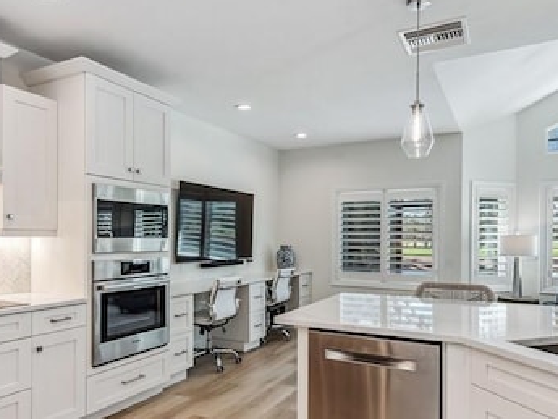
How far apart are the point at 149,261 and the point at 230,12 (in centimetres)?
184

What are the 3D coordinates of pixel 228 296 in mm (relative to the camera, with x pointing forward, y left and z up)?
(4301, 516, -900)

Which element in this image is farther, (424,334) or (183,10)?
(183,10)

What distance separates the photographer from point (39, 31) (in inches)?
112

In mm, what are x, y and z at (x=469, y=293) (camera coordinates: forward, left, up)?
(2929, -1285, -581)

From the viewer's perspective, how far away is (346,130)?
567cm

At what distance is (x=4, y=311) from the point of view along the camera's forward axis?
2.31m

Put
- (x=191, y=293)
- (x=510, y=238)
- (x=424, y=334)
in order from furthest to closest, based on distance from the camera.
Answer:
1. (x=510, y=238)
2. (x=191, y=293)
3. (x=424, y=334)

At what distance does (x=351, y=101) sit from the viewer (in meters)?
4.45

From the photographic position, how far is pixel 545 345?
5.66ft

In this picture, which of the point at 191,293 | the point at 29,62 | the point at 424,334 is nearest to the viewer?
the point at 424,334

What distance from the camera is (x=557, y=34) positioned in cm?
303

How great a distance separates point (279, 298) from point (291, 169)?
7.51 ft

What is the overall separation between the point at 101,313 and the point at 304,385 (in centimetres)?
158

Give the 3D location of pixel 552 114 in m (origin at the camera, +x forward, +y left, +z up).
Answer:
(6.24, -3.75, 1.28)

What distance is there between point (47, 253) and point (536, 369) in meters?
2.96

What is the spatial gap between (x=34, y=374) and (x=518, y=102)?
612 centimetres

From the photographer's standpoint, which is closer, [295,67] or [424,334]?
[424,334]

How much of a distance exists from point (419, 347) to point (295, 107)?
3.28 m

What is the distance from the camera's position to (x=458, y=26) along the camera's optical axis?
2569mm

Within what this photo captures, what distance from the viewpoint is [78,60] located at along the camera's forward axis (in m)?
2.89

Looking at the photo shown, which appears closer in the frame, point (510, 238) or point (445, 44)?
point (445, 44)

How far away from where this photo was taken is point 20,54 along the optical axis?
308cm
